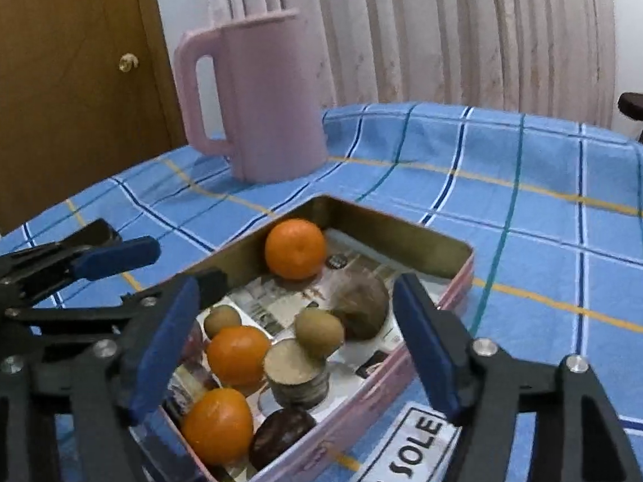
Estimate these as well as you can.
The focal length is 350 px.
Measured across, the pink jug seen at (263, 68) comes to 17.2 centimeters.
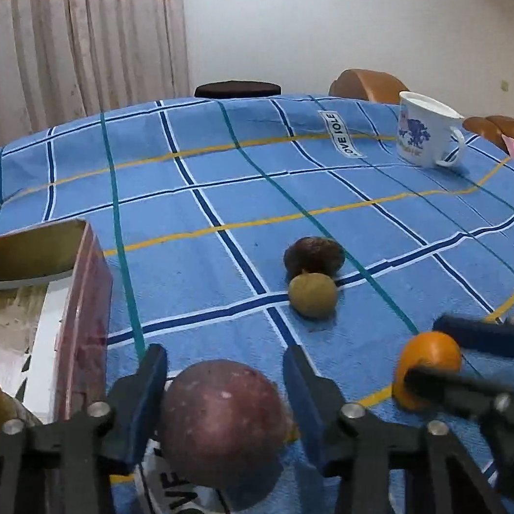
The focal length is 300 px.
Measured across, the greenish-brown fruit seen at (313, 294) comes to 2.8 centimeters.
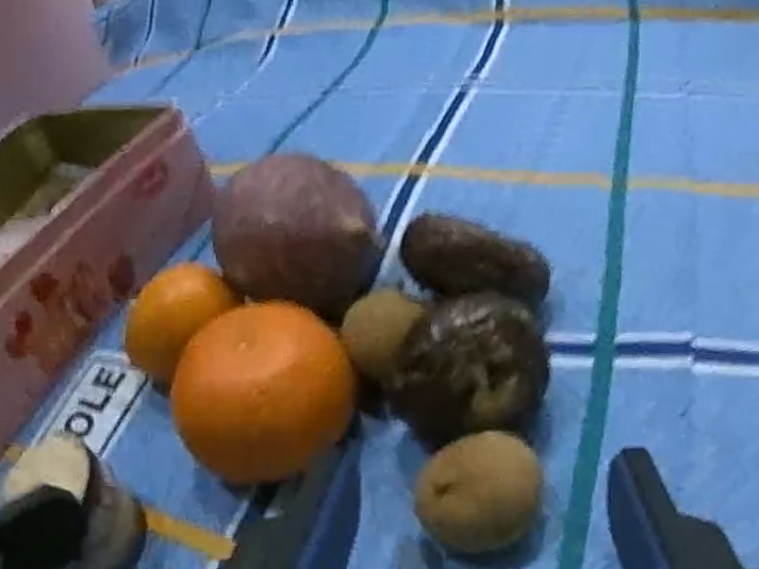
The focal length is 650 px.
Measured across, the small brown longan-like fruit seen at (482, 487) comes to 2.5 centimeters.
